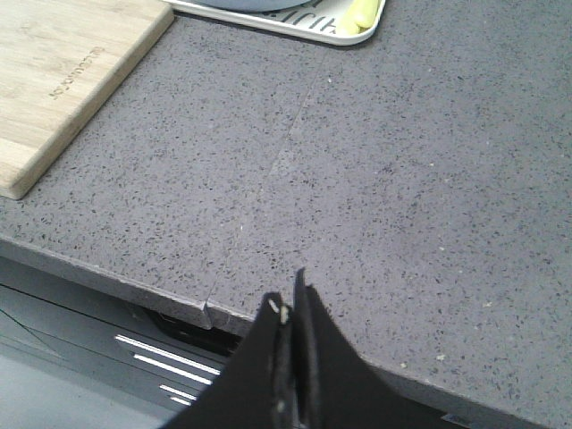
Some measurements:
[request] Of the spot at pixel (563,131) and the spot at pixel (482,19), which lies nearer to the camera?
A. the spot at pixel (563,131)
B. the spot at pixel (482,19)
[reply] A. the spot at pixel (563,131)
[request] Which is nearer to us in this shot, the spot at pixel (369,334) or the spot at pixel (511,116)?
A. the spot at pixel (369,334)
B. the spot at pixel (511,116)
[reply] A. the spot at pixel (369,334)
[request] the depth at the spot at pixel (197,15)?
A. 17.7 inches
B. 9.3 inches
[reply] A. 17.7 inches
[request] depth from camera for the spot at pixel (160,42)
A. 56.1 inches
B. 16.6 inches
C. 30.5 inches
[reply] B. 16.6 inches
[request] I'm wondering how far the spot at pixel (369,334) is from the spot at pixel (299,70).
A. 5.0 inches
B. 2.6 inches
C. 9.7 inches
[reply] C. 9.7 inches
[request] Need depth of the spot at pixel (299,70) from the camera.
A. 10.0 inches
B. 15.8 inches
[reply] B. 15.8 inches
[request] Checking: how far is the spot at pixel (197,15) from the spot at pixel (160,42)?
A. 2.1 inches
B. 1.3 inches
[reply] A. 2.1 inches
